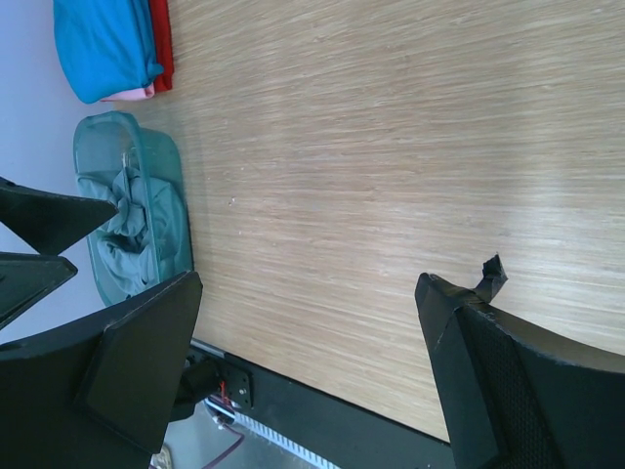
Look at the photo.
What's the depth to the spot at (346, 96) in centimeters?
42.4

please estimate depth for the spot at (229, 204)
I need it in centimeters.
58.2

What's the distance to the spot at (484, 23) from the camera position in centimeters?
32.8

